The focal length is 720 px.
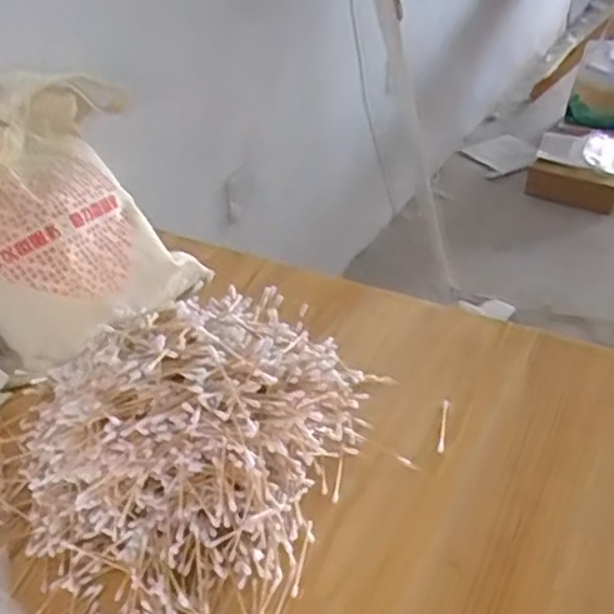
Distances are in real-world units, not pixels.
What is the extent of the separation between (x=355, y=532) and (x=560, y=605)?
0.579ft

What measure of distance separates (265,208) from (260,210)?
2.1cm

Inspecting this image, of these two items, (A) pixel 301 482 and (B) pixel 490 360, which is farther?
(B) pixel 490 360

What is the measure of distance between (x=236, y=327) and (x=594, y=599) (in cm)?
37.1

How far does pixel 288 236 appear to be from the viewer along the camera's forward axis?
210.4 centimetres

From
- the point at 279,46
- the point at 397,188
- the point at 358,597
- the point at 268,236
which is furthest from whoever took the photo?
the point at 268,236

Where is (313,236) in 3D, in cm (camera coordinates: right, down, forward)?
(1.7, -19.2, 207.6)

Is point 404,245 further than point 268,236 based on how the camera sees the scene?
No

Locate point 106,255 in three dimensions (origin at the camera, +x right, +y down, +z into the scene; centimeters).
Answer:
(-21.9, -5.4, 80.1)

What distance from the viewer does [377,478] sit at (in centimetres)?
65.3

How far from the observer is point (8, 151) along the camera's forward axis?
80.8 centimetres

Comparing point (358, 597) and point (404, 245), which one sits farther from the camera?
point (404, 245)

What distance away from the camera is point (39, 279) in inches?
29.76

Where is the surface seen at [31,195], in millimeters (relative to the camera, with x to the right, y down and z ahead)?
(-284, -113, 763)

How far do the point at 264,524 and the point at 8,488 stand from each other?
244 mm

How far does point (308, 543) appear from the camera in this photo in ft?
1.95

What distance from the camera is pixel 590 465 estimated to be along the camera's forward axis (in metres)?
0.68

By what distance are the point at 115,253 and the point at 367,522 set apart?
41.0 cm

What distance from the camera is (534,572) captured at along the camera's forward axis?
1.951 ft

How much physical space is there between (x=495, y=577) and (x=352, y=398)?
22.7 centimetres

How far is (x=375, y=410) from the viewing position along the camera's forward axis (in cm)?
72.6

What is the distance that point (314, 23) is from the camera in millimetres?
1472

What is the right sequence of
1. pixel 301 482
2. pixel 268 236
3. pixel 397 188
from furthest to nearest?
pixel 268 236 → pixel 397 188 → pixel 301 482
